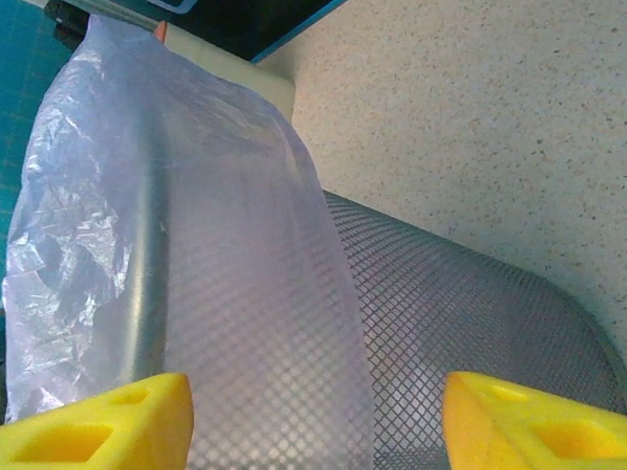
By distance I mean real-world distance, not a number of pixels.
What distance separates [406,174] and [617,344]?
235 millimetres

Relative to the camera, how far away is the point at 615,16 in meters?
0.313

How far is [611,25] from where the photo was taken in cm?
31.5

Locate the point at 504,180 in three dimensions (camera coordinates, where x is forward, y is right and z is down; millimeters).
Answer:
(361, 146, -42)

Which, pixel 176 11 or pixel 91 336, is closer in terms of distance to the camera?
pixel 91 336

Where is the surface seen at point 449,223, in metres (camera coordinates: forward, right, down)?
(0.399, 0.114, -0.010)

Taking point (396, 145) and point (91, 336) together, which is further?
point (396, 145)

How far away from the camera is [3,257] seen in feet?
2.330

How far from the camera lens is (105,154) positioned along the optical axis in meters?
0.111

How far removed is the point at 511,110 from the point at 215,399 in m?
0.351

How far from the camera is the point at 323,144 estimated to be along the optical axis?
593 mm

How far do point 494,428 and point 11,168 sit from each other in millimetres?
824

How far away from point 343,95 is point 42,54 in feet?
1.679

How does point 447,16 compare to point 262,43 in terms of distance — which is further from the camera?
point 262,43

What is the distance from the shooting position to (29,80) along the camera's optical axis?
0.729 m

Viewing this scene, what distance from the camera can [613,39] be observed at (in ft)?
1.024

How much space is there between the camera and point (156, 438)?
7.5 centimetres

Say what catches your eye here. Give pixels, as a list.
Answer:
- bin (464,313)
